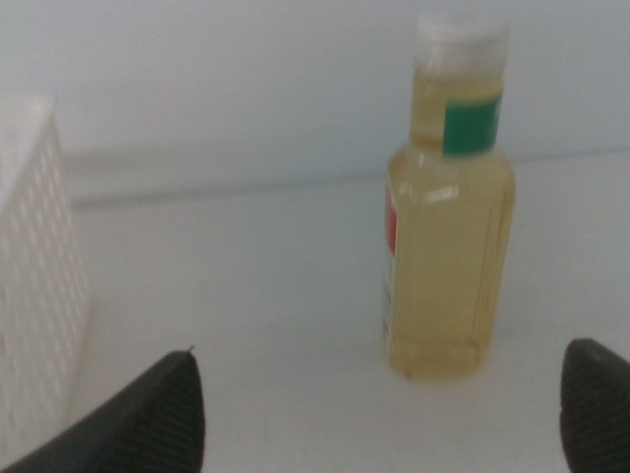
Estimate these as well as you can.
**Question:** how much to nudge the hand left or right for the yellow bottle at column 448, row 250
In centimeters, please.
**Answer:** Right by 4.0 cm

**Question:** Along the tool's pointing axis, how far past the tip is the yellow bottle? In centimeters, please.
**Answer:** 17.6 cm

